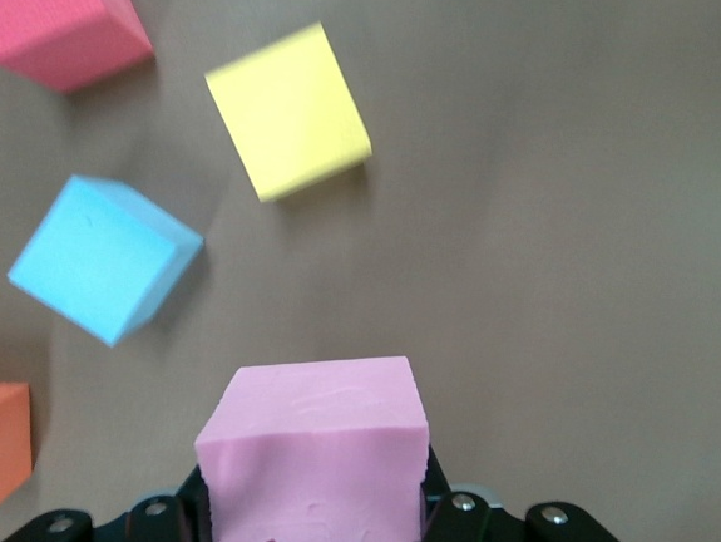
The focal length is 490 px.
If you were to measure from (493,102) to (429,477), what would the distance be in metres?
0.24

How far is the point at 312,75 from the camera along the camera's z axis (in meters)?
0.23

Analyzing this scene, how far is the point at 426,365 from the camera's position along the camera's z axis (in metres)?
0.32

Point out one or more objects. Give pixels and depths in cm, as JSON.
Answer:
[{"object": "pink cube", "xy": [315, 458], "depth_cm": 12.1}]

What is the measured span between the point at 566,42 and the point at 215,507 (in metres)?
0.31

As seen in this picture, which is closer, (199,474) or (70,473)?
(199,474)

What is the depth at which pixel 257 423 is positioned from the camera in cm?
12.7

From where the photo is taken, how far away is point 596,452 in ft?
1.08

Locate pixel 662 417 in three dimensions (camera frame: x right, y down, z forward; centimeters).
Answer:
(20.7, 10.0, 33.0)

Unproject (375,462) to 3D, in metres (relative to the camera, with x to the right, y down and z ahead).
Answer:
(0.004, 0.048, 0.122)

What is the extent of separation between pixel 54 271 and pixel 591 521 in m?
0.25

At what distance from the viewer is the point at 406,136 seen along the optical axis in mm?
294

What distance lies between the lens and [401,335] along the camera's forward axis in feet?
1.02

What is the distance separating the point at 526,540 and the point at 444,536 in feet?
0.07

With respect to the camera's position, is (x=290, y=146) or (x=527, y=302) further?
(x=527, y=302)

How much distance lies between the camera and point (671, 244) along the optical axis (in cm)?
31.3

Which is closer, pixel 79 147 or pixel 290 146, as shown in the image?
pixel 290 146

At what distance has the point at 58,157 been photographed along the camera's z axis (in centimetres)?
28.4
